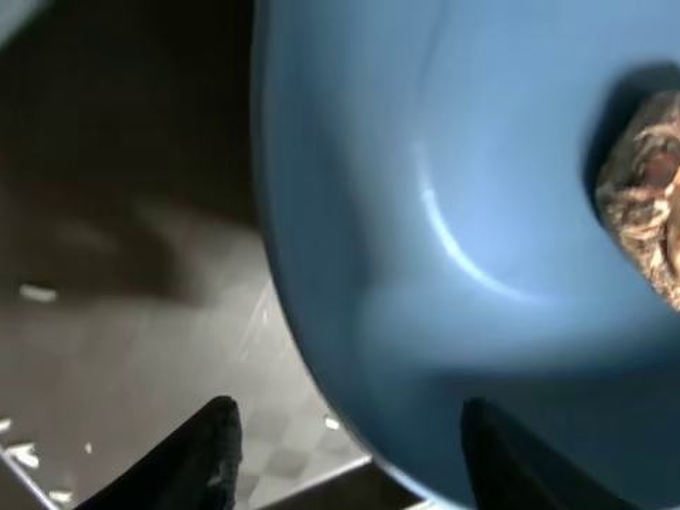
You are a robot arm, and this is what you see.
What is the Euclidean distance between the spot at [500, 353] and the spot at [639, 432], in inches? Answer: 1.7
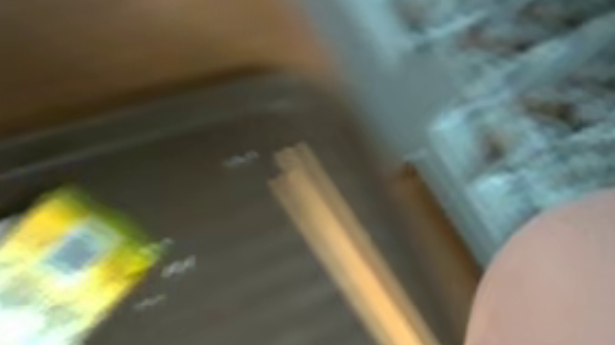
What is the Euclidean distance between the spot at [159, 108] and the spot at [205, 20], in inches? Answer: 2.6
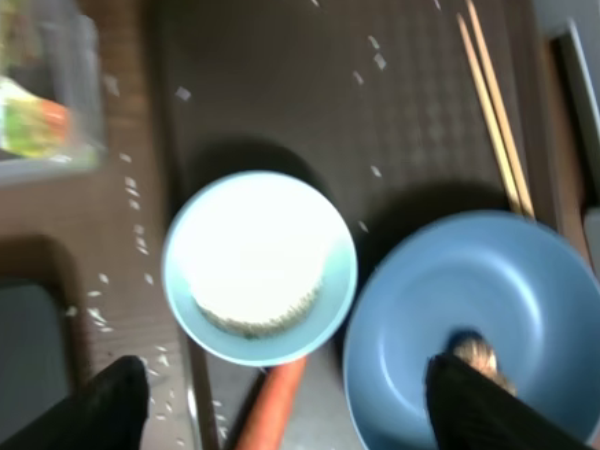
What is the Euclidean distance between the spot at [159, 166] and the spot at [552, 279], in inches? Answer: 11.8
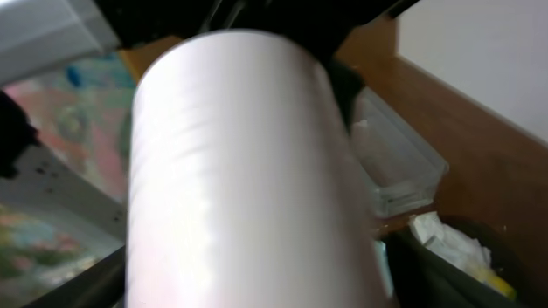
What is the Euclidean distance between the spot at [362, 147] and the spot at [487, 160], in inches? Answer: 9.7
